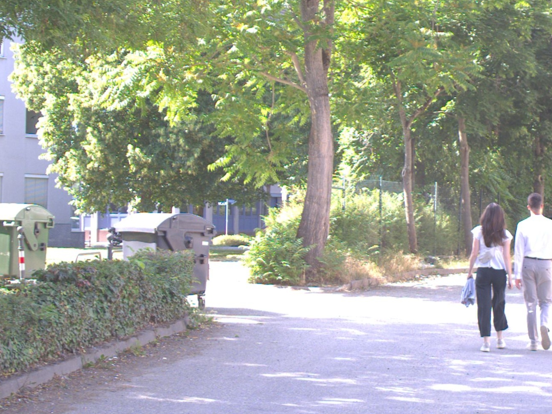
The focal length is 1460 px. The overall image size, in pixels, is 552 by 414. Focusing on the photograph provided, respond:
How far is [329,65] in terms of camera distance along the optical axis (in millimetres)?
27139

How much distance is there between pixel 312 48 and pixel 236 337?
38.1 feet

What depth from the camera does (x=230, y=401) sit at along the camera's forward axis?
11.5 m

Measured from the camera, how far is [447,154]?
48656 mm

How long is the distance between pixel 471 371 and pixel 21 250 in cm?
1132

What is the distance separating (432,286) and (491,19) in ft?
20.8

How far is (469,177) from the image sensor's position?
1804 inches

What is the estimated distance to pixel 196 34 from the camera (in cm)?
1637

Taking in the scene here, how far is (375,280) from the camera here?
27.5m

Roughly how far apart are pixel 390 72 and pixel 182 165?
36.3 feet

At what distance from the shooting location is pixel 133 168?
4246 cm

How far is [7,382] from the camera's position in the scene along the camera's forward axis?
434 inches

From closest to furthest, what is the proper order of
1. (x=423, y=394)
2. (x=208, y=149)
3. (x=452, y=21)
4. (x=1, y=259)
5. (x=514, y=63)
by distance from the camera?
1. (x=423, y=394)
2. (x=1, y=259)
3. (x=452, y=21)
4. (x=514, y=63)
5. (x=208, y=149)

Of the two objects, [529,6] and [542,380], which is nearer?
[542,380]

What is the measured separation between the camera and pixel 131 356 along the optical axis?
14.2m

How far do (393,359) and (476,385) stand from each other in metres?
2.10

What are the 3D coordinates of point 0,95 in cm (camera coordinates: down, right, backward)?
(-439, -1097, -5812)

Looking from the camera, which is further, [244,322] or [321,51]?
[321,51]

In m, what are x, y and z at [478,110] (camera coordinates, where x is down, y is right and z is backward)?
(-2.37, 5.03, -36.03)

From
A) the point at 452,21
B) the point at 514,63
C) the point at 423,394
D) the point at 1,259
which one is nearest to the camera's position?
the point at 423,394

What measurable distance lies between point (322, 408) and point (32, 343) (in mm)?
2445

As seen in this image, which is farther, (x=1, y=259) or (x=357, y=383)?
(x=1, y=259)

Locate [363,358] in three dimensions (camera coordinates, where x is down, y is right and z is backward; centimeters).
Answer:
(157, 91, -1513)
